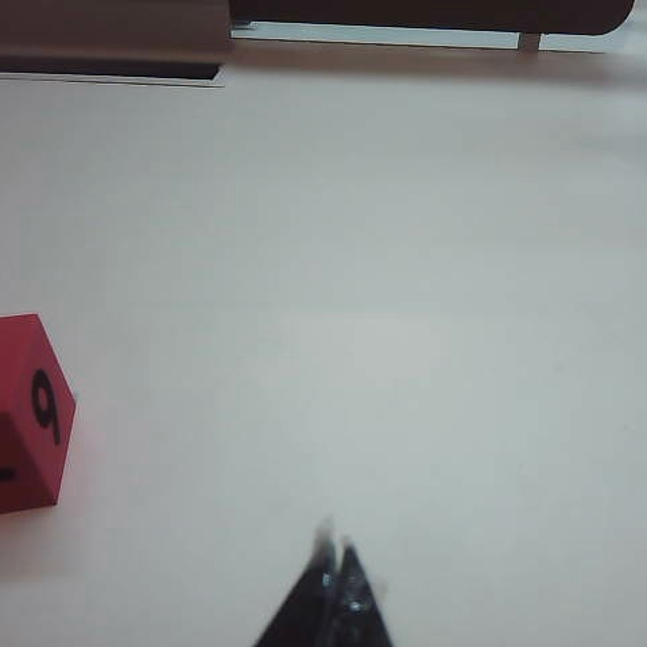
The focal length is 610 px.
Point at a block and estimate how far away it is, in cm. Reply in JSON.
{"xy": [14, 396], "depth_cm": 20.0}
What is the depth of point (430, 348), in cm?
30.4
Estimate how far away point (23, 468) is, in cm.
21.1
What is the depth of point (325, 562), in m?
0.088
